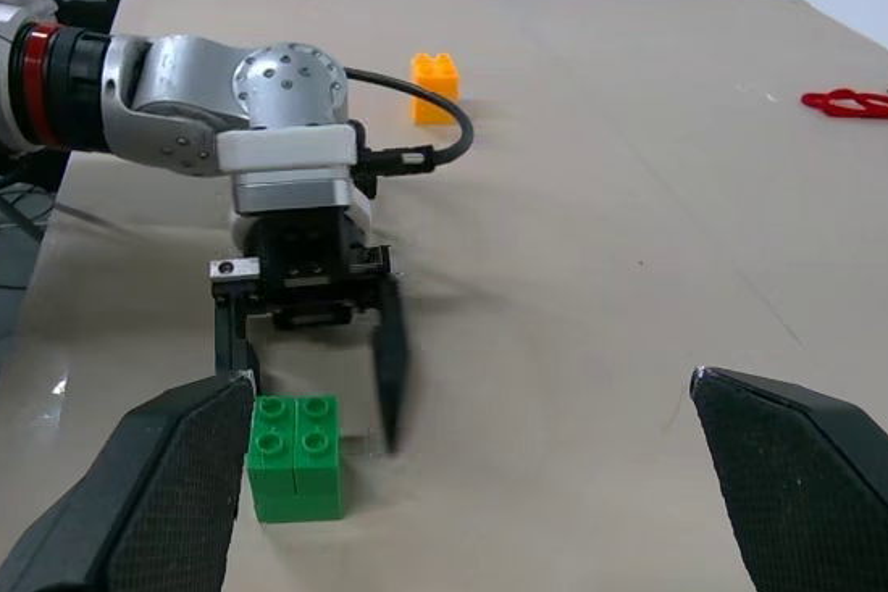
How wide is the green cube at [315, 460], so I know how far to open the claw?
1.5cm
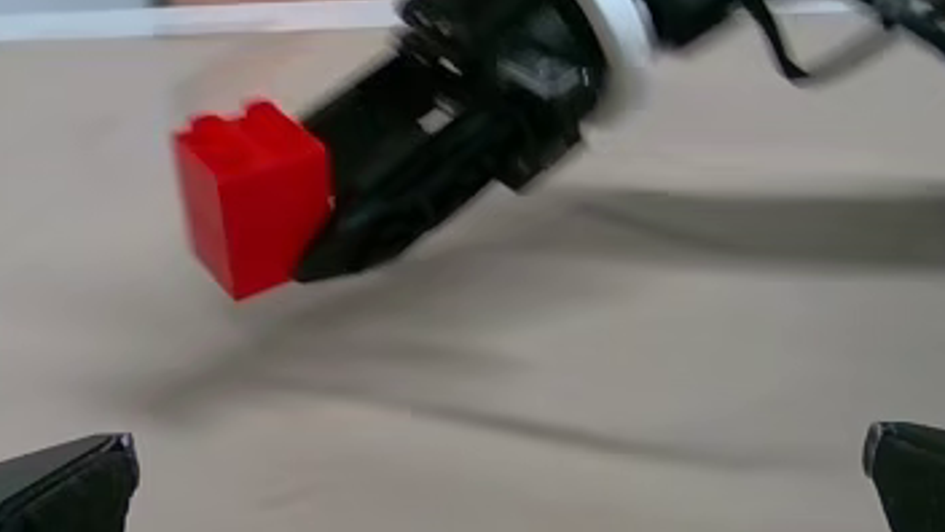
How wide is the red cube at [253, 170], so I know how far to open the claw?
3.9cm
